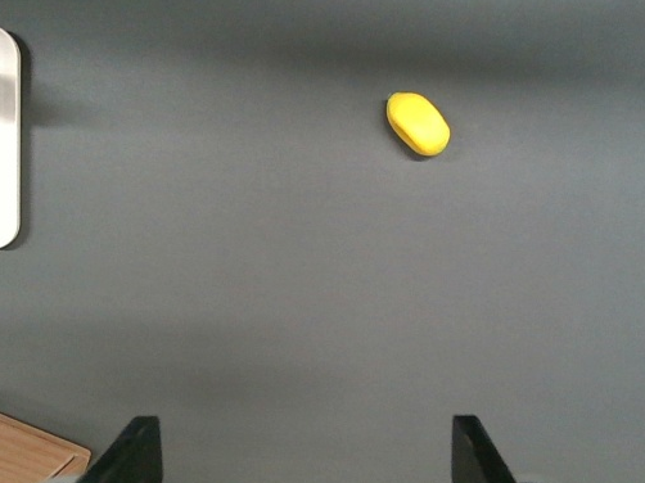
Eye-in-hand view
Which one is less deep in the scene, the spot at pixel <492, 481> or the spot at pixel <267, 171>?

the spot at pixel <492, 481>

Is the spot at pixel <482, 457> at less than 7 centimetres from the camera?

no

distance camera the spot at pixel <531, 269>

59.5 centimetres

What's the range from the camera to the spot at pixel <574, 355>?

61.4 centimetres

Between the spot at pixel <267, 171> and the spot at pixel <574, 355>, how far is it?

42.9 centimetres

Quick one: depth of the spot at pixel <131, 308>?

60.0 centimetres

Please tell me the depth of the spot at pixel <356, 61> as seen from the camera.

56.0 centimetres

